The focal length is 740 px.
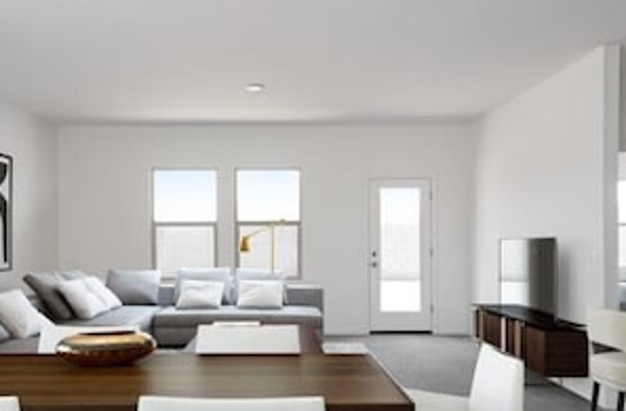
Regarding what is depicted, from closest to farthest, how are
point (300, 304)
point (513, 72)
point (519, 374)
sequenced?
1. point (519, 374)
2. point (513, 72)
3. point (300, 304)

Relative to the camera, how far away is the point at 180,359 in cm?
265

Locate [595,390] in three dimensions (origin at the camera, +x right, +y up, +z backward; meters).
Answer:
(1.30, -0.86, -3.45)

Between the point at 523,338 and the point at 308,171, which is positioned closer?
the point at 523,338

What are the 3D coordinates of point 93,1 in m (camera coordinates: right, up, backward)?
(-1.29, 1.18, -4.34)

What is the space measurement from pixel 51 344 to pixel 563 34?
3988 millimetres

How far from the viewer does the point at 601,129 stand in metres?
5.59

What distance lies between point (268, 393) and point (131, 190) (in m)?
7.46

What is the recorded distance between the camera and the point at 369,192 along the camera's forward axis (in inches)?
368

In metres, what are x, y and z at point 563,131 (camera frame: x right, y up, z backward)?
(2.06, 0.59, -6.36)

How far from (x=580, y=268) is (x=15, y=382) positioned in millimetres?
4869

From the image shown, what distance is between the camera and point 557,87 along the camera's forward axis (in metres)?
6.55

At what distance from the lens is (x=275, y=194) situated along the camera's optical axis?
9.30 metres

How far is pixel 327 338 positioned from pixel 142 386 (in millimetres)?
7030

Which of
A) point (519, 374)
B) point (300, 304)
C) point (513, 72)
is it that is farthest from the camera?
point (300, 304)

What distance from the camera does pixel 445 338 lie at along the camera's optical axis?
901cm

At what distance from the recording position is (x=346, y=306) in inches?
365

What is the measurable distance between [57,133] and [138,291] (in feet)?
7.94

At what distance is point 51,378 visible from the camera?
2.22 m

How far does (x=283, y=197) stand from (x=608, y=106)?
14.8 ft

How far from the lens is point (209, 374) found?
235 cm

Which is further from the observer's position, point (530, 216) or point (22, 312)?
point (530, 216)

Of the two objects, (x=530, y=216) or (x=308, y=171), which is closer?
(x=530, y=216)
